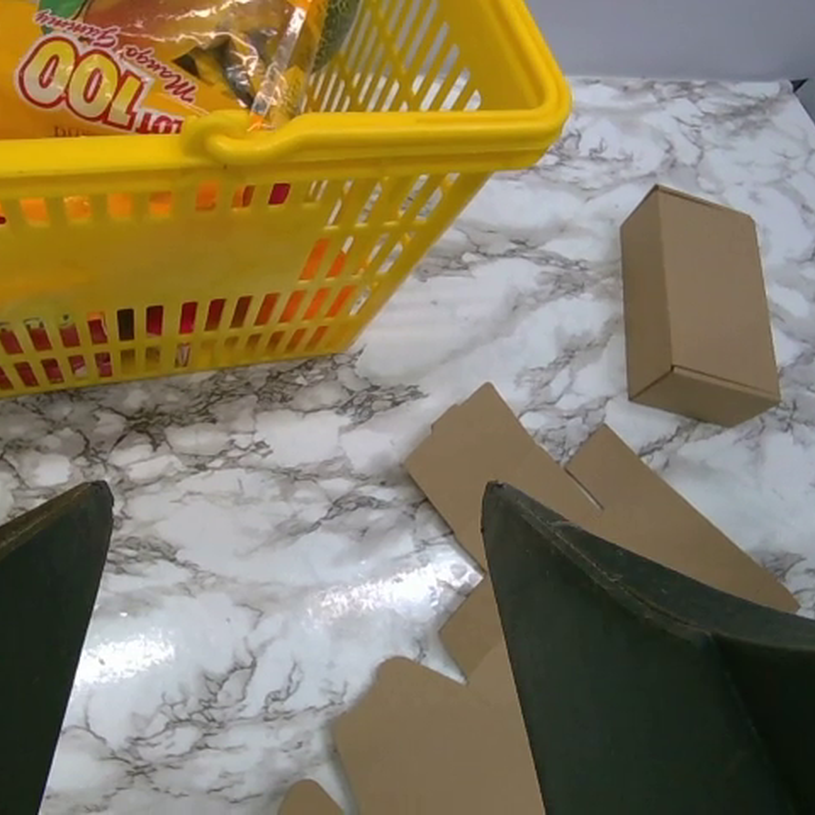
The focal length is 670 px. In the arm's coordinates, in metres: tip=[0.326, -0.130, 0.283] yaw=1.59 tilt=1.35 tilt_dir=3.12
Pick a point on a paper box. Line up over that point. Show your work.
Paper box: at (488, 460)
Going straight down, the gripper lands at: (215, 652)
Gap right in the picture ≈ 0.174 m
Gap up in the picture ≈ 0.128 m
Picture right, in the arm's axes = (cos(yaw), sin(yaw)) = (cos(1.59), sin(1.59)) = (-0.019, 1.000)
Picture up, in the arm's axes = (-sin(yaw), cos(yaw)) = (-1.000, -0.019)
Move = gap right · picture right + gap up · picture up = 0.174 · (-0.019, 1.000) + 0.128 · (-1.000, -0.019) = (-0.131, 0.172) m
Target = tip + move = (0.326, -0.130) + (-0.131, 0.172) = (0.195, 0.042) m
Distance to move = √((-0.131)² + 0.172²) = 0.216 m
Lined up before moving (within 0.02 m)? 0.216 ≥ 0.02, so no
